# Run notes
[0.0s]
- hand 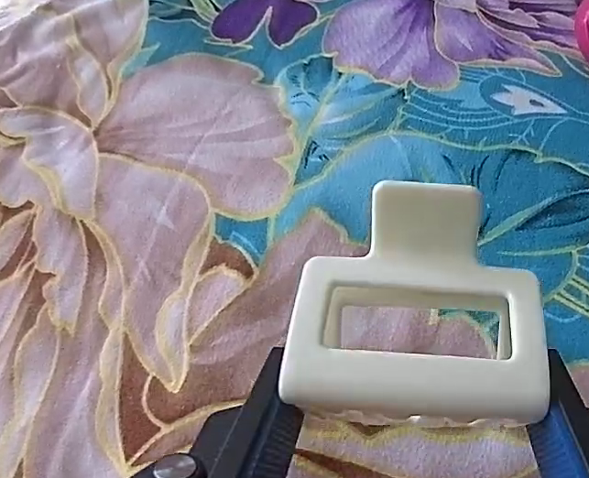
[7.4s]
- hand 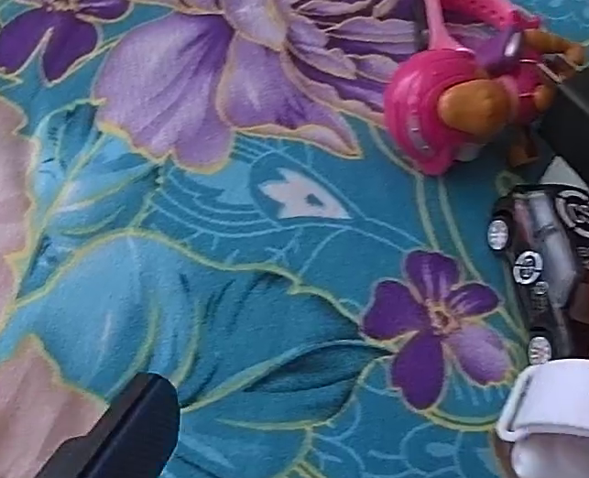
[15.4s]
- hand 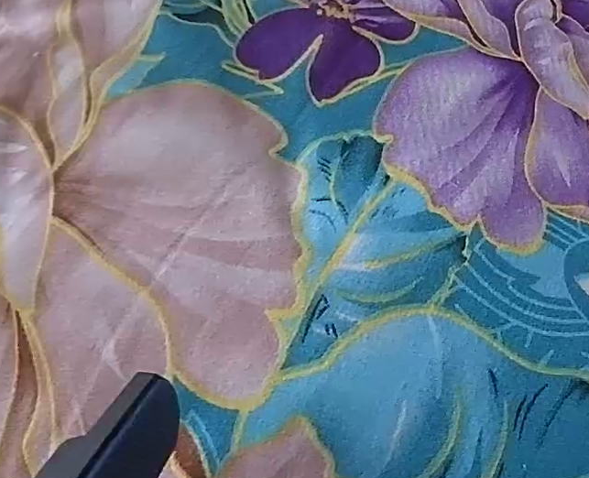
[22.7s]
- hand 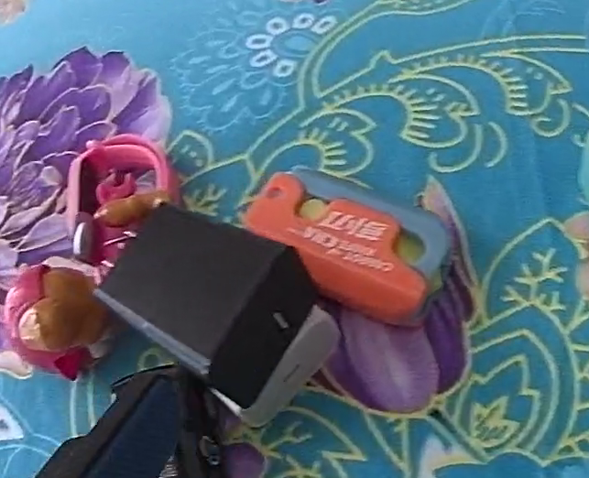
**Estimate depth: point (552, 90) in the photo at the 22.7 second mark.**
215 millimetres.

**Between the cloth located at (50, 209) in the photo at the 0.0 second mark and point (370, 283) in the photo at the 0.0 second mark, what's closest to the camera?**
Point (370, 283) in the photo at the 0.0 second mark, I think.

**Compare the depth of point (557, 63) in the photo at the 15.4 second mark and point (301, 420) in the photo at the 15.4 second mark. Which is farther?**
point (557, 63) in the photo at the 15.4 second mark

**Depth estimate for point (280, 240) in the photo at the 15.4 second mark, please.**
Roughly 162 millimetres from the viewpoint.

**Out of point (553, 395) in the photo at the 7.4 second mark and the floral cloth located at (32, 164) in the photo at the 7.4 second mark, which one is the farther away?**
The floral cloth located at (32, 164) in the photo at the 7.4 second mark sits farther back.

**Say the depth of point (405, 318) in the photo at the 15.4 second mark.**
Point (405, 318) in the photo at the 15.4 second mark sits about 148 millimetres away.

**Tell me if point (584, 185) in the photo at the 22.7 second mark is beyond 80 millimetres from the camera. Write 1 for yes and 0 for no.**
1

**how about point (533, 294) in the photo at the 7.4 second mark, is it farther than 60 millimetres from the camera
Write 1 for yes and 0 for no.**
1

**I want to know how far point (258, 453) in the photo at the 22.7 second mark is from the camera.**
That's 172 millimetres.

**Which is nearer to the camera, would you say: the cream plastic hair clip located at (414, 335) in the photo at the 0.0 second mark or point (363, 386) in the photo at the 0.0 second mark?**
Point (363, 386) in the photo at the 0.0 second mark is in front.

